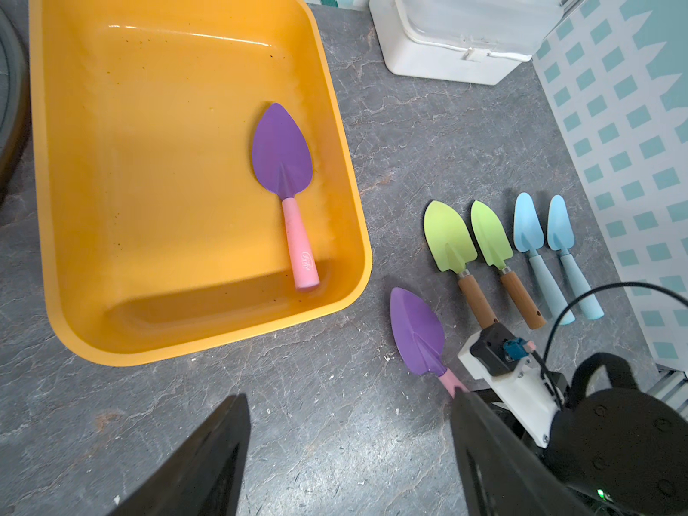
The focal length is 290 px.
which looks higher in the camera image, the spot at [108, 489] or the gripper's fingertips In the camera image, the gripper's fingertips appear higher than the spot at [108, 489].
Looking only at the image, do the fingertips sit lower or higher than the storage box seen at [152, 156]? In the image, the fingertips appear lower than the storage box seen at [152, 156].
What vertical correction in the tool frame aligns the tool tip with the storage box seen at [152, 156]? Jog 3.5 cm up.
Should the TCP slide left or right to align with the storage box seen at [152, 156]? Pretty sure it's left.
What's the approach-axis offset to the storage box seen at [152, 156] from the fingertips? Looks like 24.5 cm.
